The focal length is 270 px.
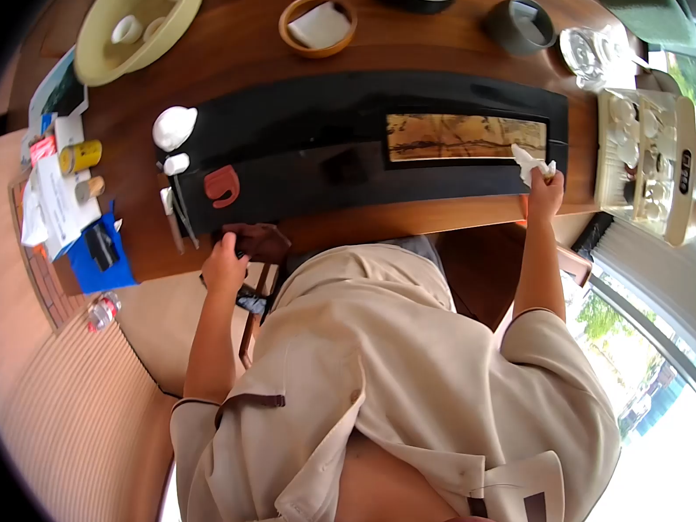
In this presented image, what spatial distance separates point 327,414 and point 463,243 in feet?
4.144

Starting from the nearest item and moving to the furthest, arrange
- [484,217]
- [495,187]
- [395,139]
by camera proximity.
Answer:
1. [395,139]
2. [495,187]
3. [484,217]

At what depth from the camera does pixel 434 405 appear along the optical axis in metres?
0.154

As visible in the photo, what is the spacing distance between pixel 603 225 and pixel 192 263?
2578mm

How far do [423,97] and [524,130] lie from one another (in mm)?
242

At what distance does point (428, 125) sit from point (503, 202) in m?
0.274

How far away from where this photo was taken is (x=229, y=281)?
0.450 m

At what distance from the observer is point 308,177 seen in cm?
47.8

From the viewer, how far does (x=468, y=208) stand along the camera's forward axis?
1.802 ft

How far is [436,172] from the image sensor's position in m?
0.488

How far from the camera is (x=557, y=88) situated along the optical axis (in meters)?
0.410

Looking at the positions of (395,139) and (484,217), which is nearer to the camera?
(395,139)

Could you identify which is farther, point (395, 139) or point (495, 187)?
point (495, 187)

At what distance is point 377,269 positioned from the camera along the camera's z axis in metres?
0.384

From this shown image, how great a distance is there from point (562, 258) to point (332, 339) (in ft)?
3.220

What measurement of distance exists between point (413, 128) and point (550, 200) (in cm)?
28.4

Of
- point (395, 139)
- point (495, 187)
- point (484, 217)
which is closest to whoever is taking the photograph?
point (395, 139)

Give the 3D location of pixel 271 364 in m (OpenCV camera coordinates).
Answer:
(-0.071, 0.093, 0.229)

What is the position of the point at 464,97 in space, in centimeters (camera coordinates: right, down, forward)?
(21.7, -31.8, 41.9)

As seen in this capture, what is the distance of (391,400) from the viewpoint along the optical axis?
0.168 meters

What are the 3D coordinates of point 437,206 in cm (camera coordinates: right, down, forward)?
(18.6, -11.4, 53.6)

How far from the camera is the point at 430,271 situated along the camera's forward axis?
477mm
